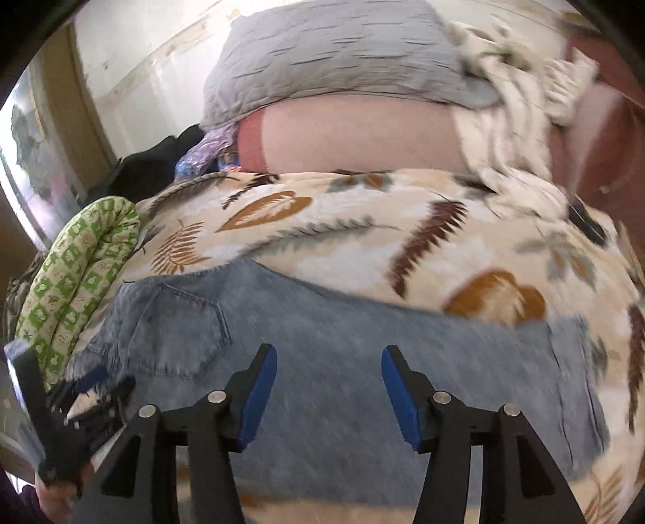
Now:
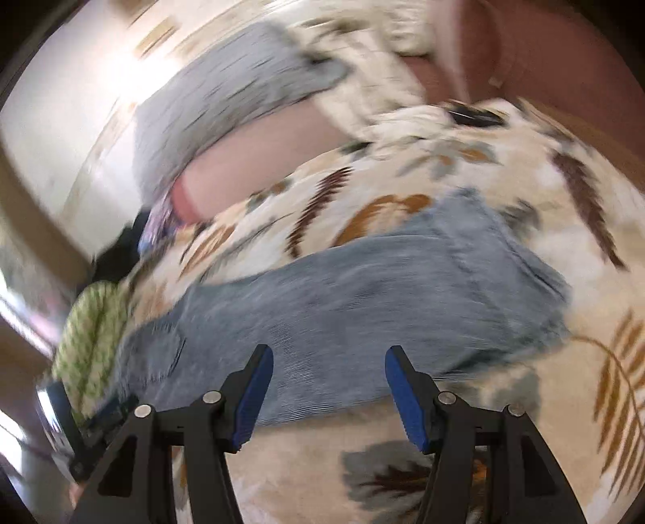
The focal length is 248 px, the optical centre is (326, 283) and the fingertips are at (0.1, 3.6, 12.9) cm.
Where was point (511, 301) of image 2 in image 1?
[577, 442]
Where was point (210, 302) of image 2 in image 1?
[280, 305]
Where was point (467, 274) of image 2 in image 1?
[561, 408]
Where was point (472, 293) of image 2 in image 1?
[560, 427]
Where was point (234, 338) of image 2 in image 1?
[317, 381]
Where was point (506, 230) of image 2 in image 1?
[591, 375]
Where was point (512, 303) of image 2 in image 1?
[577, 444]
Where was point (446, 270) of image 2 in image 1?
[549, 398]
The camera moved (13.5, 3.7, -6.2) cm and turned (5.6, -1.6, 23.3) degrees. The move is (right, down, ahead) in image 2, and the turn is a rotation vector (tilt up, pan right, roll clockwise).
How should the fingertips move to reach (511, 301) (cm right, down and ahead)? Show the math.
Match in image 1: (577, 442)
Lens distortion: too large to triangulate
Depth ≈ 13.9 cm
Right of the camera ≈ 13.0 cm
Down from the camera ≈ 1.2 cm
From the fingertips = (right, down, depth) − fingertips = (13.0, 1.2, 13.9) − (0.1, 3.6, 12.9) = (12.9, -2.4, 1.0) cm
Would closing now pinch that exact spot? no
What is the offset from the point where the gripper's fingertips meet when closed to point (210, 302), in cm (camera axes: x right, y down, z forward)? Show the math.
Match in image 1: (280, 305)
Lens distortion: too large to triangulate
Depth ≈ 30.7 cm
Right of the camera ≈ -15.6 cm
Down from the camera ≈ 2.6 cm
From the fingertips = (right, down, depth) − fingertips = (-15.6, 2.6, 30.7) − (0.1, 3.6, 12.9) = (-15.7, -1.0, 17.8) cm
Would closing now pinch that exact spot? no
